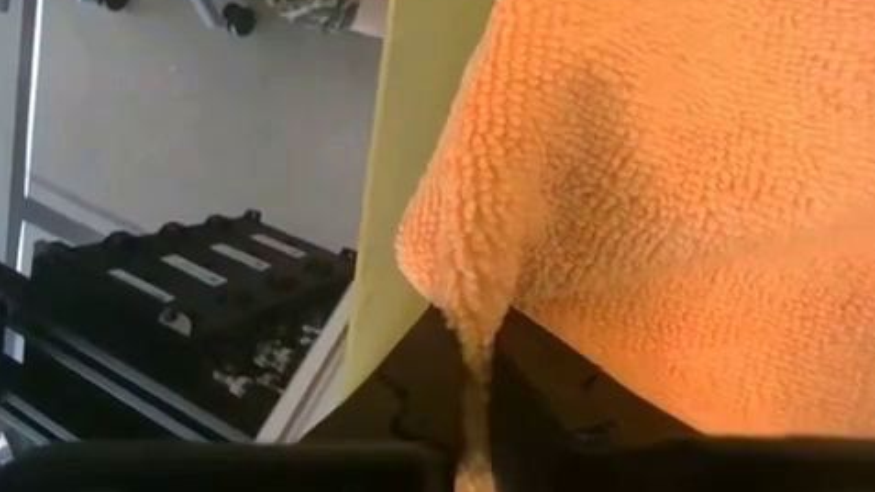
**Question:** To reach where the towel at (703, 190) sits, must the small white tag at (222, 250) move closer to the camera or farther from the camera?
Options: farther | closer
**Answer:** closer

**Question:** In the camera view, which way is the towel at (703, 190) from the small white tag at (222, 250): left or right?
Options: left | right
**Answer:** right

**Question:** Should the gripper go up or down in the frame to approach the towel at (703, 190)?
Options: up | down
**Answer:** up

